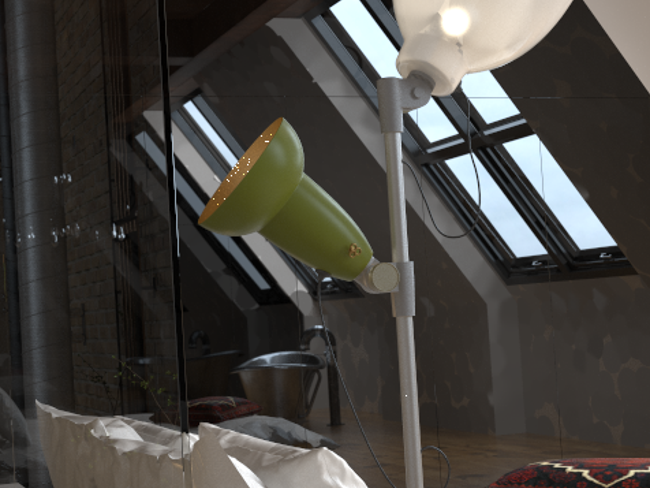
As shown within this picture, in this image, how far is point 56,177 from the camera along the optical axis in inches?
81.7

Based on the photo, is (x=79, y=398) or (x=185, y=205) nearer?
(x=79, y=398)

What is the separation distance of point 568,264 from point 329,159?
4.43 feet

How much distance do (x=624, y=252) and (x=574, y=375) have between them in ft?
2.24

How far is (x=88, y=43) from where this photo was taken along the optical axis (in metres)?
1.80

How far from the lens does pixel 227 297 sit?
210 inches

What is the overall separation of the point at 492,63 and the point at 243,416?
378cm

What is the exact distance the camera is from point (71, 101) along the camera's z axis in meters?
1.93

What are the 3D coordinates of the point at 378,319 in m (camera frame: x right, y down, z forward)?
(0.25, 0.35, 5.61)

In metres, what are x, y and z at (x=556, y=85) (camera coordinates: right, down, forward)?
(1.14, -0.78, 6.08)

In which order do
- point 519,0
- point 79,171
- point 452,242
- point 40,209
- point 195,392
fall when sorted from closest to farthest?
point 519,0 < point 79,171 < point 40,209 < point 195,392 < point 452,242

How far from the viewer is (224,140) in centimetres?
539

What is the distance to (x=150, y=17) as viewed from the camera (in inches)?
57.6

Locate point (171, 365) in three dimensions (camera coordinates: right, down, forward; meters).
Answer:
(-0.18, 0.15, 1.44)

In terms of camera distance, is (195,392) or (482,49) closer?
(482,49)

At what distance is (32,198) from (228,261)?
9.96 ft

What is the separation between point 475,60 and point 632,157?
4716mm

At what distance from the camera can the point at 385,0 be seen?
575 cm

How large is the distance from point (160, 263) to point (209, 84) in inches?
157

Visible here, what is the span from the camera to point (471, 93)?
589cm

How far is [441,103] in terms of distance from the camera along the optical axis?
5.82 meters

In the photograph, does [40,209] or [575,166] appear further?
[575,166]

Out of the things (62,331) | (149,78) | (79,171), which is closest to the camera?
(149,78)
